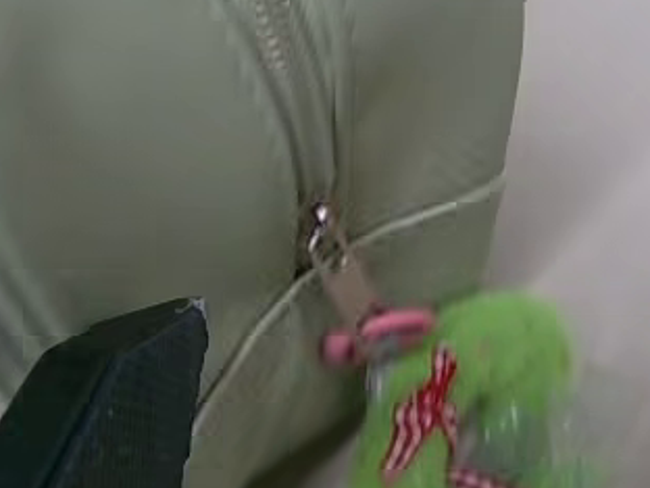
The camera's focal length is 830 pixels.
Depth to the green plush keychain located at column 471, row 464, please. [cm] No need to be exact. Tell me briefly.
I'd estimate 14 centimetres.
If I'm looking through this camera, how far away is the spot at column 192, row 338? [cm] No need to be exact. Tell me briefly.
Estimated at 9 centimetres.
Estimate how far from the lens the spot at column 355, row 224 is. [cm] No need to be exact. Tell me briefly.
Its depth is about 14 centimetres.
